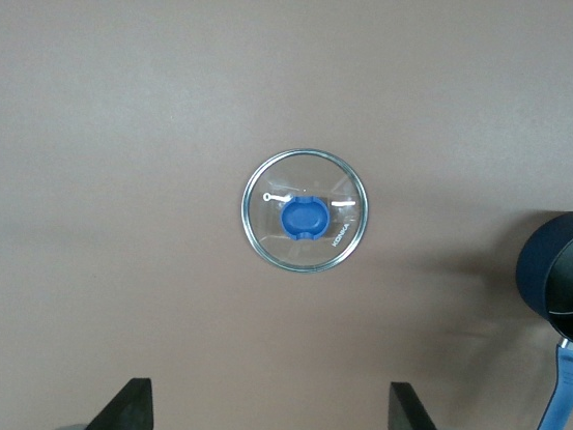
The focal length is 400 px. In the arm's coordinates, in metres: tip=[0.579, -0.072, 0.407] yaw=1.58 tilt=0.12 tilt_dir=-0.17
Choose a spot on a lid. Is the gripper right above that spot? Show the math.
Lid: pixel (304, 199)
Going straight down, the gripper lands at: (295, 235)
Error right in the image ≈ 0.013 m
Error up in the image ≈ 0.056 m
Image right, in the arm's axes = (cos(yaw), sin(yaw)) = (cos(1.58), sin(1.58)) = (-0.009, 1.000)
Image up, in the arm's axes = (-sin(yaw), cos(yaw)) = (-1.000, -0.009)
Move = error right × image right + error up × image up = 0.013 × (-0.009, 1.000) + 0.056 × (-1.000, -0.009) = (-0.056, 0.012) m
Target = tip + move = (0.579, -0.072) + (-0.056, 0.012) = (0.523, -0.060) m
Length of the move = √((-0.056)² + 0.012²) = 0.057 m
Lined up (within 0.02 m)? 0.057 ≥ 0.02, so no
